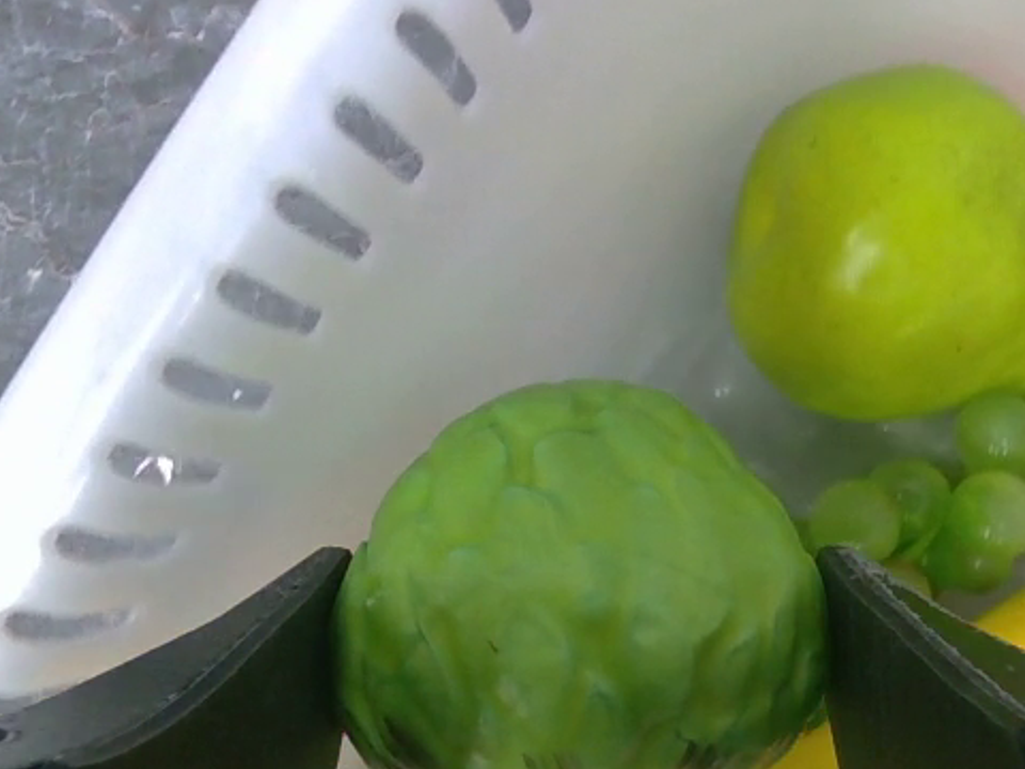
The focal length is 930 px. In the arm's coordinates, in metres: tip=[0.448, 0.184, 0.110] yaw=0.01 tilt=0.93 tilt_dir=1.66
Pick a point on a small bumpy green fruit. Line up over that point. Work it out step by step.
Small bumpy green fruit: pixel (579, 629)
Going straight down, the gripper lands at: (590, 566)
Offset right in the picture ≈ 0.003 m
Offset up in the picture ≈ -0.005 m
Picture right, in the arm's axes = (cos(yaw), sin(yaw)) = (cos(0.01), sin(0.01)) = (1.000, 0.010)
Picture up, in the arm's axes = (-sin(yaw), cos(yaw)) = (-0.010, 1.000)
Move = offset right · picture right + offset up · picture up = 0.003 · (1.000, 0.010) + (-0.005) · (-0.010, 1.000) = (0.003, -0.005) m
New position = tip + move = (0.448, 0.184) + (0.003, -0.005) = (0.451, 0.179) m
Distance to move = √(0.003² + (-0.005)²) = 0.006 m
Already lined up (within 0.02 m)? 0.006 < 0.02, so yes
